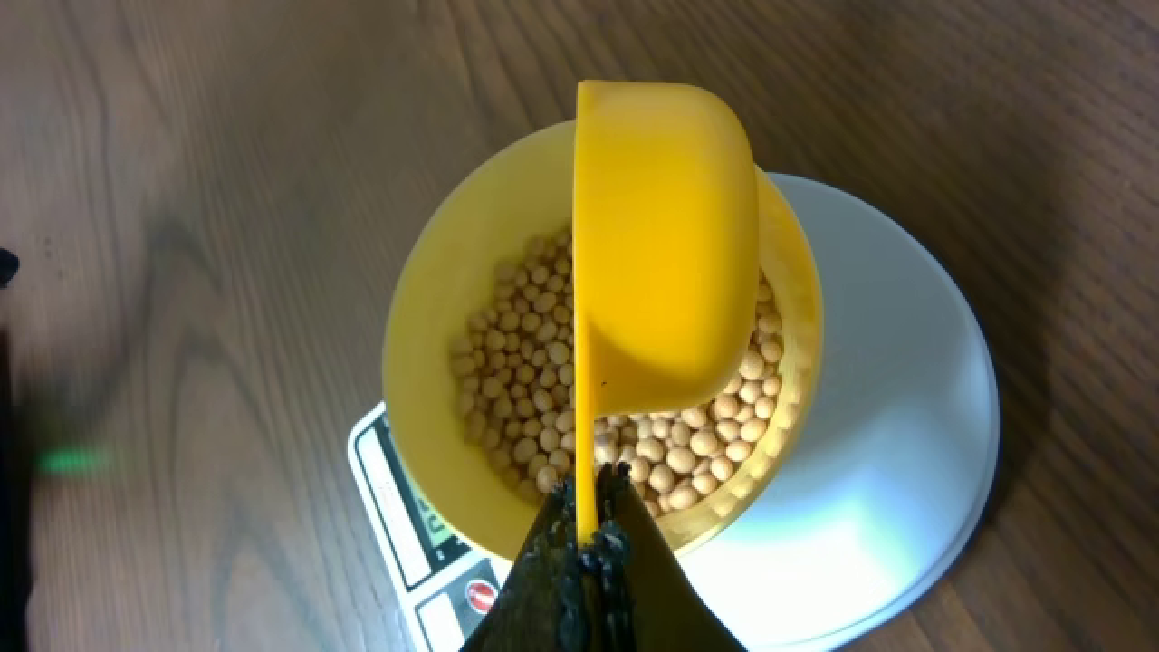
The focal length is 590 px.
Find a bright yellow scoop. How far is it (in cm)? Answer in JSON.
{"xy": [661, 238], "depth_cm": 9.9}
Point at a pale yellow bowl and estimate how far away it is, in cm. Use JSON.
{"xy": [421, 345], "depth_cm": 18.1}
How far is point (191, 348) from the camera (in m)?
0.33
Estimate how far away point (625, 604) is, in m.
0.06
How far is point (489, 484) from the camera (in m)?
0.17
